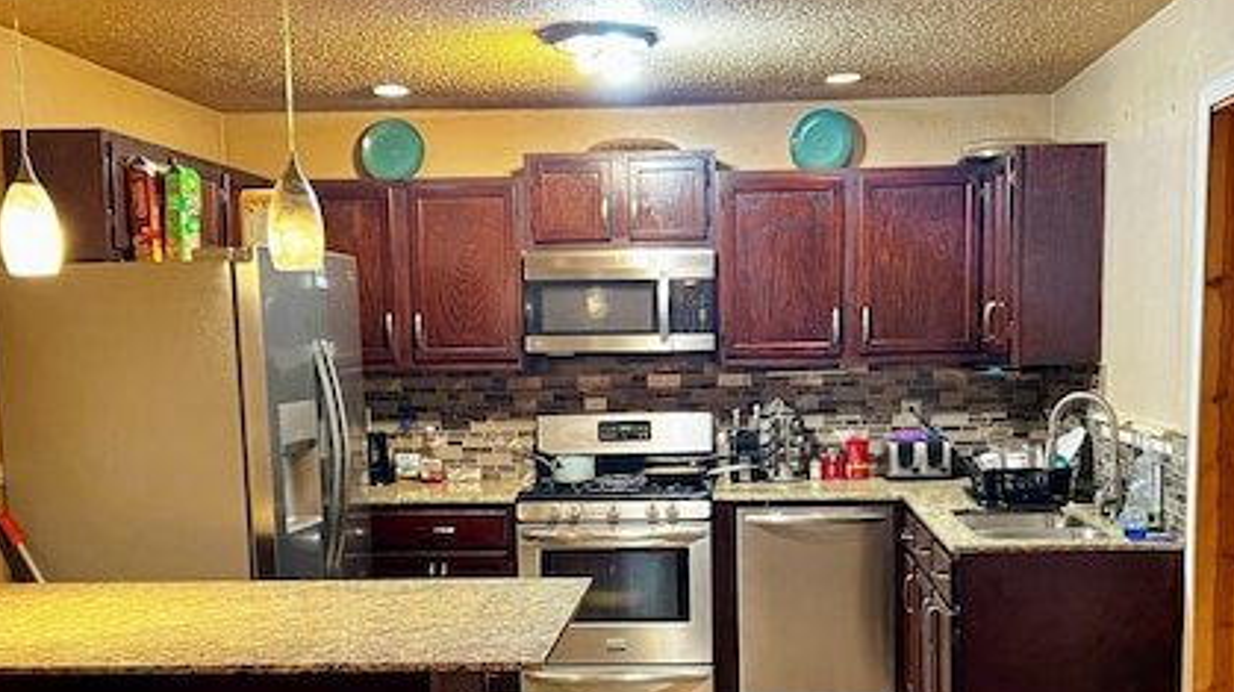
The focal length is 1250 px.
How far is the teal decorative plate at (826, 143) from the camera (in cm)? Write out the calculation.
Edge pixels: (788, 139), (856, 139)
Actual size ≈ 27.3 cm
Size in pixels = 856 − 788 = 68 px
Distance = focal length × actual size ÷ size in pixels = 1250 × 27.3 ÷ 68 = 501.8 cm
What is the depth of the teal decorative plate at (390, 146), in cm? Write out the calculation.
Edge pixels: (354, 150), (427, 150)
Actual size ≈ 29.8 cm
Size in pixels = 427 − 354 = 73 px
Distance = focal length × actual size ÷ size in pixels = 1250 × 29.8 ÷ 73 = 510.3 cm
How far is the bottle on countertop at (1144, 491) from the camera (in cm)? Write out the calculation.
Edge pixels: (1143, 453), (1139, 540)
Actual size ≈ 26.1 cm
Size in pixels = √((1143 − 1139)² + (540 − 453)²) = 87 px
Distance = focal length × actual size ÷ size in pixels = 1250 × 26.1 ÷ 87 = 375.0 cm
